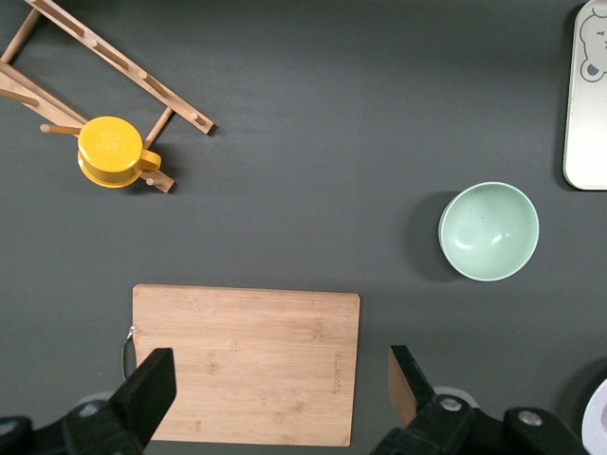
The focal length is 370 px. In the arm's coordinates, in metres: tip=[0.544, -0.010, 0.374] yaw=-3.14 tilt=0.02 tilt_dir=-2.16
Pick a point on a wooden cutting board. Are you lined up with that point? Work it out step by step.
Wooden cutting board: at (266, 357)
Spot straight below the gripper: (297, 255)
Offset right in the image ≈ -0.048 m
Offset up in the image ≈ -0.151 m
Image right, in the arm's axes = (cos(yaw), sin(yaw)) = (cos(-3.14), sin(-3.14)) = (-1.000, -0.002)
Image up, in the arm's axes = (-sin(yaw), cos(yaw)) = (0.002, -1.000)
Move = offset right × image right + offset up × image up = -0.048 × (-1.000, -0.002) + (-0.151) × (0.002, -1.000) = (0.048, 0.151) m
Goal = tip + move = (0.544, -0.010) + (0.048, 0.151) = (0.592, 0.141) m
Distance to move = √(0.048² + 0.151²) = 0.158 m
Lined up (within 0.02 m)? 0.158 ≥ 0.02, so no
